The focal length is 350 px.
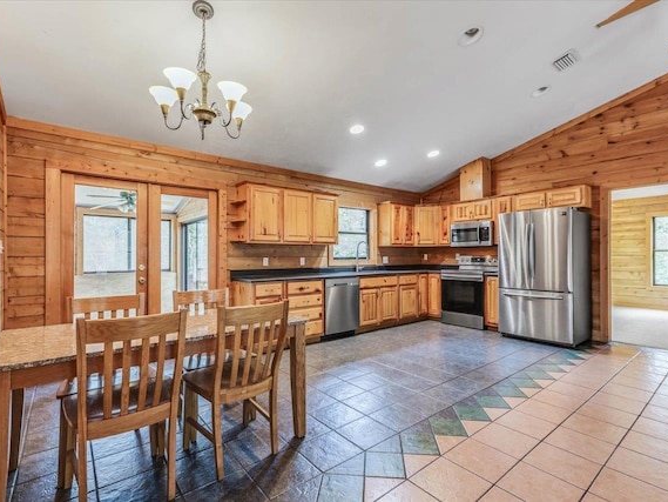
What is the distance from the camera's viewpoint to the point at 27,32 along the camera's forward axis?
255cm

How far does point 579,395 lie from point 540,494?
1572 mm

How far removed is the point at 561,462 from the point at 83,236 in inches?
178

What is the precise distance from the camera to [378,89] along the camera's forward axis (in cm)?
372

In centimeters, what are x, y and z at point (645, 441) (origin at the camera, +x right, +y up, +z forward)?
(201, -123, 222)

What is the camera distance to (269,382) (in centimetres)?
220

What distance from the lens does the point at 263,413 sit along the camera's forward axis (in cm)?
221

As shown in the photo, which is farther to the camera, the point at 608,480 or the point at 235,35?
the point at 235,35

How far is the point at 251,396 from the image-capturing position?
6.96 feet

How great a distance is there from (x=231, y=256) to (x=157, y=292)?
0.98m

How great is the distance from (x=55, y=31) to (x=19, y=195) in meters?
1.66

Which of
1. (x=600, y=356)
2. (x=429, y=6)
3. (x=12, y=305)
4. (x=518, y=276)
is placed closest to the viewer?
(x=429, y=6)

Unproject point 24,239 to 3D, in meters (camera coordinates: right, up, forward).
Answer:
(-2.92, 0.11, 3.43)

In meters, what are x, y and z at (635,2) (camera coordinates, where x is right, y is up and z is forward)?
(2.28, 1.87, 2.60)

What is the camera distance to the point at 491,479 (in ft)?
6.24

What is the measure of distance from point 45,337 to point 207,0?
2.32m

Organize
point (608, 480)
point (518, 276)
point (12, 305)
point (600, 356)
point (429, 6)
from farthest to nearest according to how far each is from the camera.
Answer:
point (518, 276) → point (600, 356) → point (12, 305) → point (429, 6) → point (608, 480)

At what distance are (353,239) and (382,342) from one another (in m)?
2.09

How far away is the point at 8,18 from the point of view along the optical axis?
2.43m

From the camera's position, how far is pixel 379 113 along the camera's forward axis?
4.18 m

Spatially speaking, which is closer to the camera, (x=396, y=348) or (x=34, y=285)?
(x=34, y=285)

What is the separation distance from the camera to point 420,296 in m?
6.17
